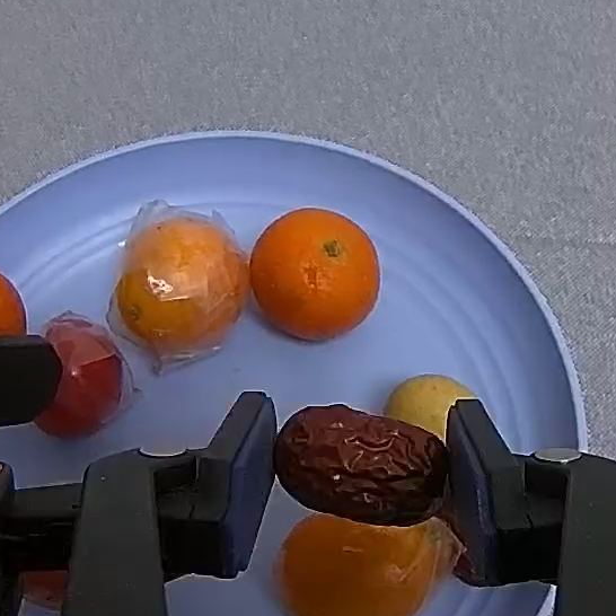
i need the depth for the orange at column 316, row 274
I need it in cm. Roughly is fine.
23 cm.
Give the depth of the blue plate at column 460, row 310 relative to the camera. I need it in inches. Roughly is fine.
10 in.
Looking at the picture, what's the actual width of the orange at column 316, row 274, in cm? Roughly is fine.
4 cm.
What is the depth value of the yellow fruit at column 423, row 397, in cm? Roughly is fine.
22 cm.
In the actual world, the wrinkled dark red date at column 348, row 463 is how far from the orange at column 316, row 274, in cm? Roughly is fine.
10 cm.
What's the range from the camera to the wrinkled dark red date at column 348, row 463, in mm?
135 mm.
